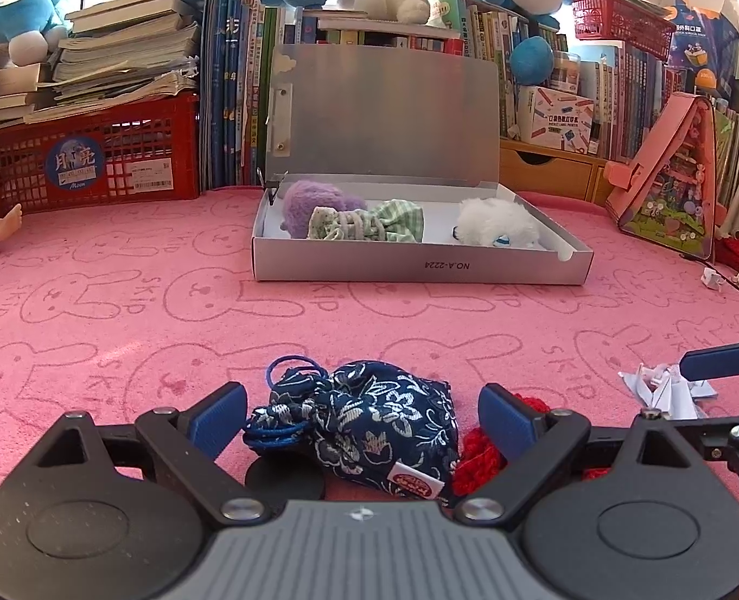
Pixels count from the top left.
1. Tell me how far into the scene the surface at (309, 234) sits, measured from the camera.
approximately 30.3 centimetres
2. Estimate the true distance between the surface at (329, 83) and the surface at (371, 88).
approximately 5.6 centimetres
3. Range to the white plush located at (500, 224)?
approximately 35.4 centimetres
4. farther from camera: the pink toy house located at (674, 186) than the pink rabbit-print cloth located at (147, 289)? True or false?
true
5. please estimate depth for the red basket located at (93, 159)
approximately 43.2 centimetres
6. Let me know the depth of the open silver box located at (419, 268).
approximately 30.9 centimetres
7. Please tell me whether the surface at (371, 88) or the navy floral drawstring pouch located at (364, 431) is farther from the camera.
the surface at (371, 88)
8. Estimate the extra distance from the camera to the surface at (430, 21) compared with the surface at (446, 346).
approximately 29.9 centimetres
